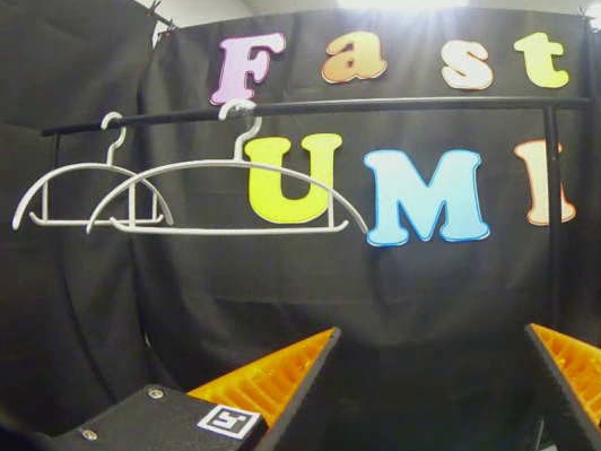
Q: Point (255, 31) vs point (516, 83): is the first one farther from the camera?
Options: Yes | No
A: Yes
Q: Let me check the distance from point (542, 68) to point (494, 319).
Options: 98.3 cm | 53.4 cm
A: 98.3 cm
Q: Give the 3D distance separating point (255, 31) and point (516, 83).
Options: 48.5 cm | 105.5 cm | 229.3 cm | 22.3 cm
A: 105.5 cm
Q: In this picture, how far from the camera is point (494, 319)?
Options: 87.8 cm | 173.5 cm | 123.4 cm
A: 87.8 cm
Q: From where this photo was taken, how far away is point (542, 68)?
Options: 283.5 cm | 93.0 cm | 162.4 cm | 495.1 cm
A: 93.0 cm
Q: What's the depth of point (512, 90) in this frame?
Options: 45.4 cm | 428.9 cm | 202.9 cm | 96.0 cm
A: 96.0 cm
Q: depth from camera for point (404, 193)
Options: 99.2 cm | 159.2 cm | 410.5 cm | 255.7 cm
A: 99.2 cm
